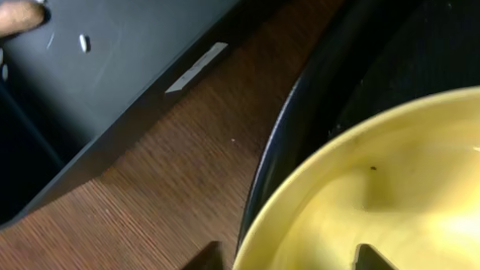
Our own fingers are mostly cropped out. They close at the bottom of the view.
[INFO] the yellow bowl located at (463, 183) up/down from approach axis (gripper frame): 1.5 cm up
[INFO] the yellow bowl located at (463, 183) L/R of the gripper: Right
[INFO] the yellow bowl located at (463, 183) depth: 10.3 cm
